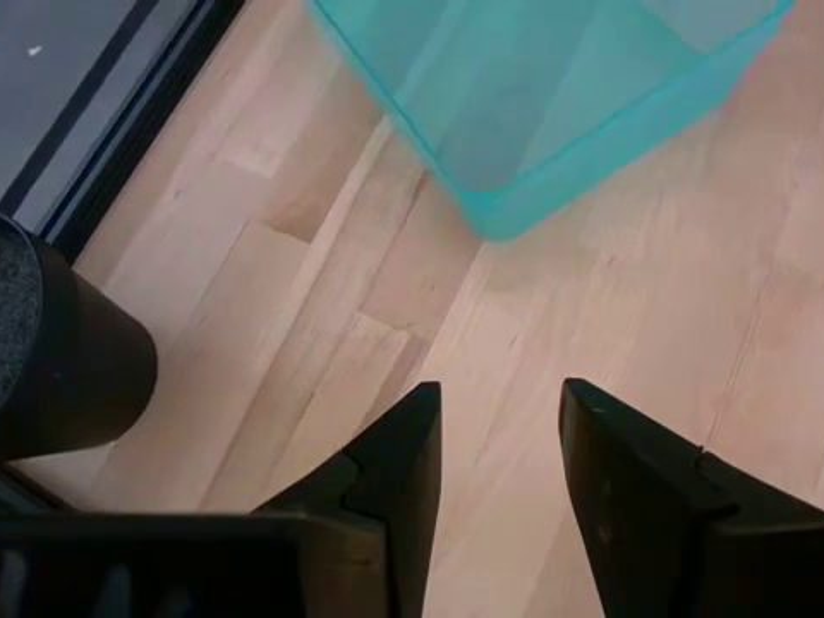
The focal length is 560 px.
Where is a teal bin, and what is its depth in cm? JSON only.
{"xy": [531, 88], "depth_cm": 33.6}
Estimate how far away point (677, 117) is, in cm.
28.7
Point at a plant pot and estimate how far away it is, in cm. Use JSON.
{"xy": [40, 392], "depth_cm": 23.0}
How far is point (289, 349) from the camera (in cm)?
31.2
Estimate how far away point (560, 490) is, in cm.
26.4
